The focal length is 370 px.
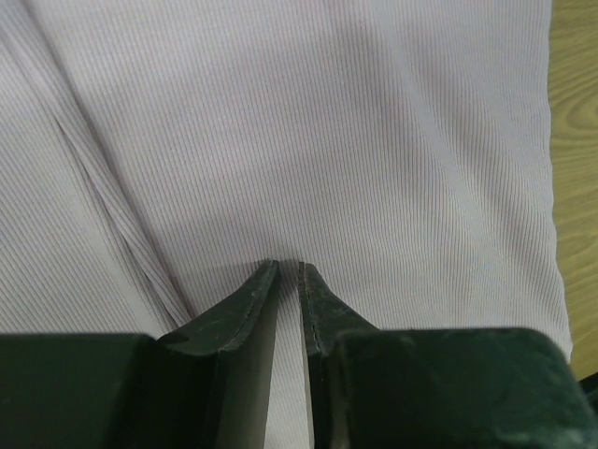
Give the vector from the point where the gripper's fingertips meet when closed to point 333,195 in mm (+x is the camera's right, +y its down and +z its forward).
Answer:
(19, -31, 4)

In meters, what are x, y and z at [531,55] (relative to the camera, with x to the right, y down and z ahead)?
(0.101, -0.077, 0.160)

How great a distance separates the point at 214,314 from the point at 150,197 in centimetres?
6.4

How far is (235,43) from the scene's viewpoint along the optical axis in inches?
5.07

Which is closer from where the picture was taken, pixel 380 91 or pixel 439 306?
pixel 380 91

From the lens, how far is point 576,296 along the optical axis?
223 millimetres

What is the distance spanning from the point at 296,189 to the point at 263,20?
0.062 meters

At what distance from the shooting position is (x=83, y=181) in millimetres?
127

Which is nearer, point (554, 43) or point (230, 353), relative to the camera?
point (230, 353)

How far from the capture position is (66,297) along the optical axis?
138 mm

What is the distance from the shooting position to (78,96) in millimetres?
121

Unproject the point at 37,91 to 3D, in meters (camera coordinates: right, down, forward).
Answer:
(-0.084, -0.044, 0.115)

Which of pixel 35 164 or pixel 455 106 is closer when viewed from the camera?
pixel 35 164

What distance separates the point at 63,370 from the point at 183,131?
0.112m

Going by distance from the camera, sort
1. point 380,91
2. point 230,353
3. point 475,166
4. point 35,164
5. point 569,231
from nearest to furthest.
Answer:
point 230,353, point 35,164, point 380,91, point 475,166, point 569,231

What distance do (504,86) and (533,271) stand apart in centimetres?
10.0

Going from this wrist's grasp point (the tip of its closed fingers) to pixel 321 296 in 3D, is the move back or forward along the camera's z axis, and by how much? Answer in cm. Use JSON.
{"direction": "back", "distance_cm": 4.7}

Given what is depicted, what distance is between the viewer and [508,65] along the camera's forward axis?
15.8 cm

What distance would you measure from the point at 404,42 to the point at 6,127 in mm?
145

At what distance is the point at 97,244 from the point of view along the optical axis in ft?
0.440

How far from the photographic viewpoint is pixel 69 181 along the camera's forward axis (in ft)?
0.414

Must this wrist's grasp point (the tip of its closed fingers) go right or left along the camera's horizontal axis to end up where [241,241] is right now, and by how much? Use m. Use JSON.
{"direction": "left", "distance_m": 0.018}

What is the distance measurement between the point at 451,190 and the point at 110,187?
0.141 m

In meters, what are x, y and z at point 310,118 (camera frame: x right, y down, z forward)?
(0.004, -0.043, 0.143)

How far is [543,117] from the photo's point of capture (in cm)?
17.1

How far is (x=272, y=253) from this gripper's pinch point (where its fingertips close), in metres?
0.010

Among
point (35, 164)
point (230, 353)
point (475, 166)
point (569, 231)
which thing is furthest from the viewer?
point (569, 231)
